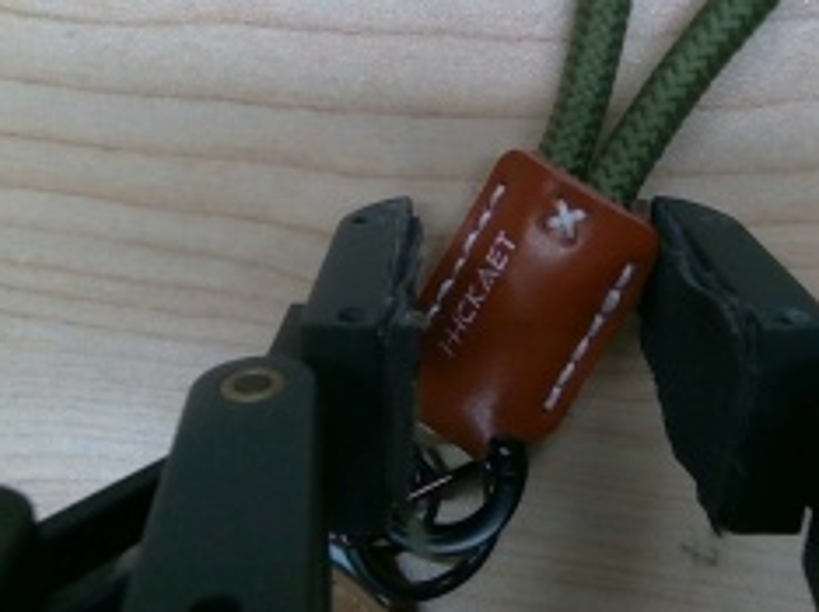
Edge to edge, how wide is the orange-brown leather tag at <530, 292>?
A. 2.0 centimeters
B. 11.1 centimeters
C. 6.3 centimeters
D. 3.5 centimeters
A
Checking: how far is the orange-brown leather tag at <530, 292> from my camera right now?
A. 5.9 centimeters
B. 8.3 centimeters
B
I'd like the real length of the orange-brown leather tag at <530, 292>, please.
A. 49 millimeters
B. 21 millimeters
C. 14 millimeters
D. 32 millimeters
D
